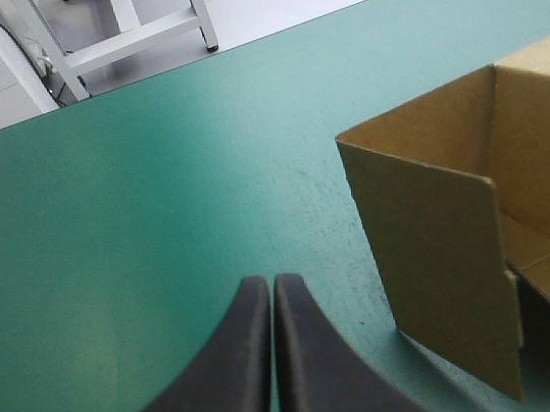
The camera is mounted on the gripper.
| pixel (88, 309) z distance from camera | 44.9cm. |
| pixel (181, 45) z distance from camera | 171.6cm. |
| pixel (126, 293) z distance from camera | 45.2cm. |
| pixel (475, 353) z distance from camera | 31.8cm. |
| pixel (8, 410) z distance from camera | 40.7cm. |
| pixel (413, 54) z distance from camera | 57.7cm. |
